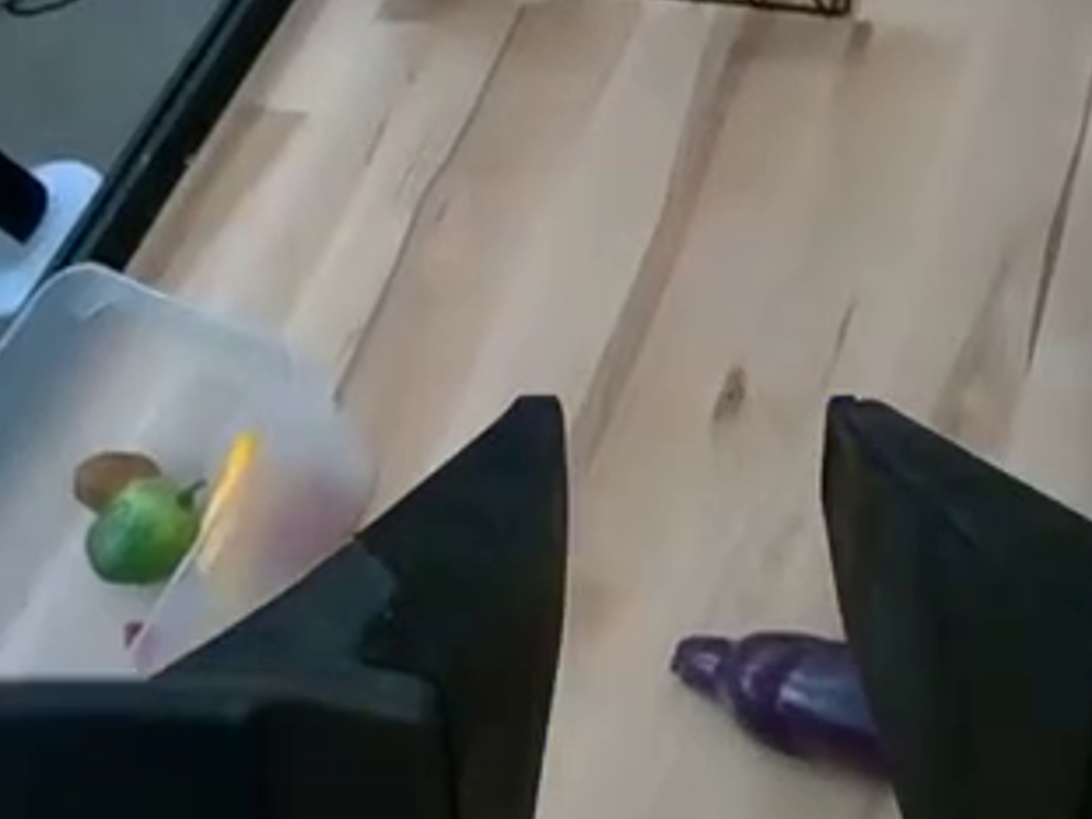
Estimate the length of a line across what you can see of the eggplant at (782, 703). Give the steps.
True size ≈ 2.8 cm
Edges: (772, 747), (800, 635)
Size in the image = √((800 - 772)² + (747 - 635)²) = 115 px
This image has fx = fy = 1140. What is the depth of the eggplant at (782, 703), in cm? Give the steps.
Distance = focal length · true size / size in the image = 1140 · 2.8 / 115 = 27.8 cm
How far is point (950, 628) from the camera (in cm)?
7.6
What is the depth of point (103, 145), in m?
1.974
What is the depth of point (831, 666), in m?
0.279
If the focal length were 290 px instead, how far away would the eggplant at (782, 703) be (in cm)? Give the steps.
Distance = focal length · true size / size in the image = 290 · 2.8 / 115 = 7.1 cm
